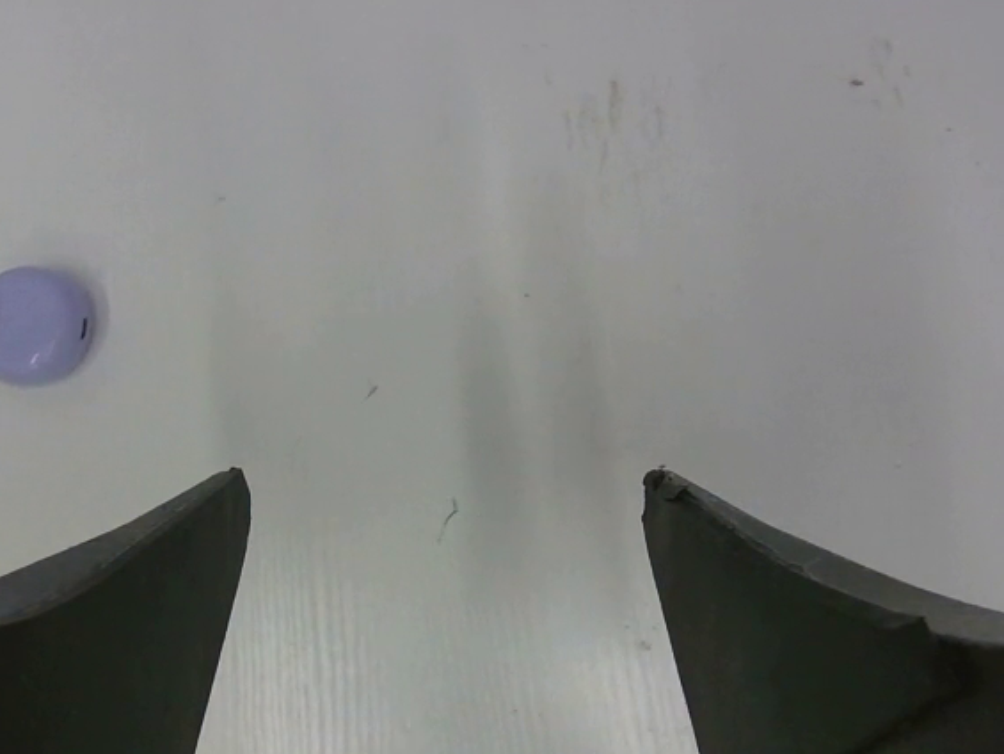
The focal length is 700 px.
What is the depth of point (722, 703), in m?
0.11
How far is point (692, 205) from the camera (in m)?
0.27
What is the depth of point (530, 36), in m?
0.29
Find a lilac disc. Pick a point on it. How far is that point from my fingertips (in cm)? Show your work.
Where the fingertips would meet: pixel (444, 484), depth ≈ 14.9 cm
Lilac disc: pixel (29, 324), depth ≈ 27.0 cm
Forward = object depth - fingertip depth = 27.0 - 14.9 = 12.1 cm
Right of the fingertips ≈ -16.5 cm
Down from the fingertips ≈ -4.9 cm
Total distance = √(forward² + right² + down²) = √(12.1² + (-16.5)² + (-4.9)²) = 21.0 cm
